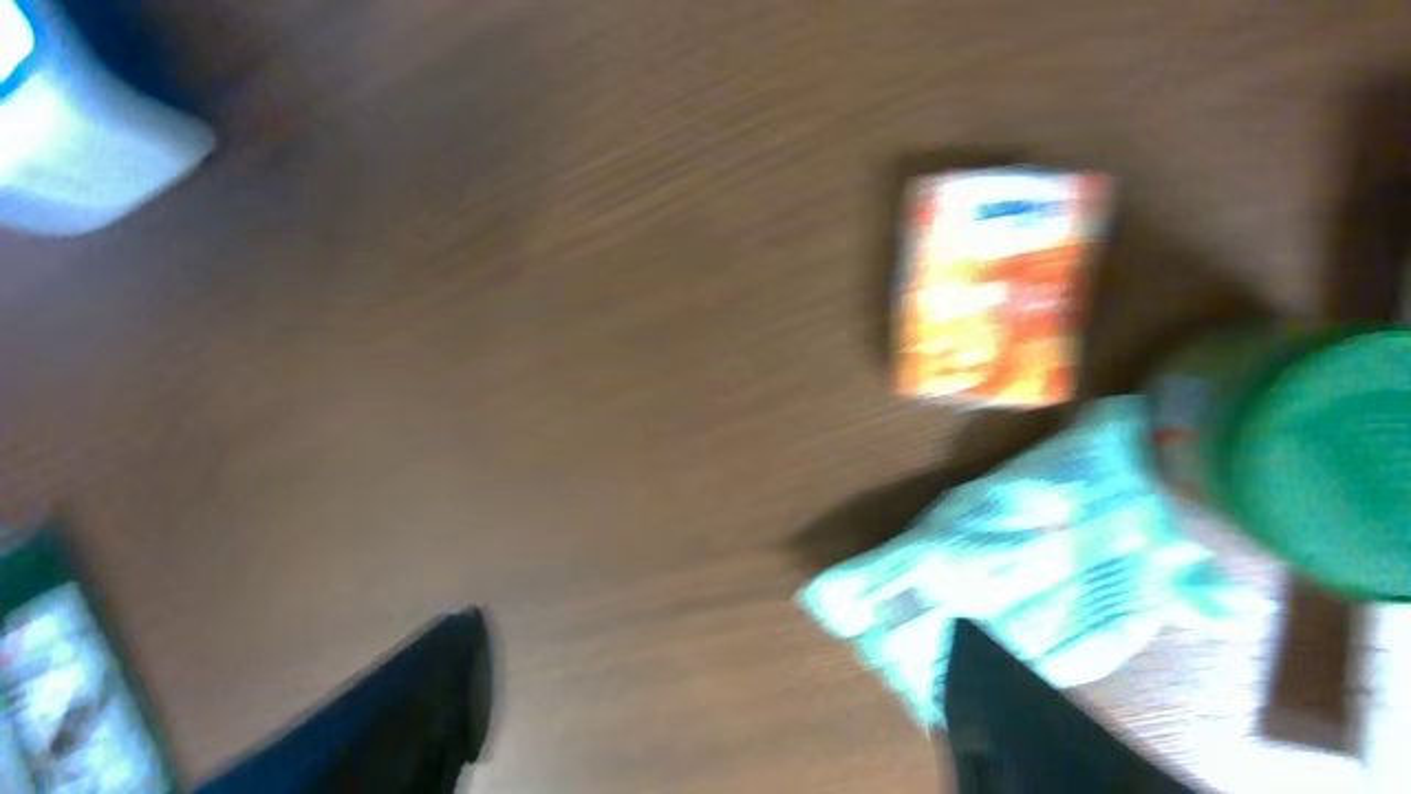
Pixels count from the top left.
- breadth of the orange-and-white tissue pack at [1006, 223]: 2.3 in.
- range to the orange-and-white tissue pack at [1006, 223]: 9.2 in.
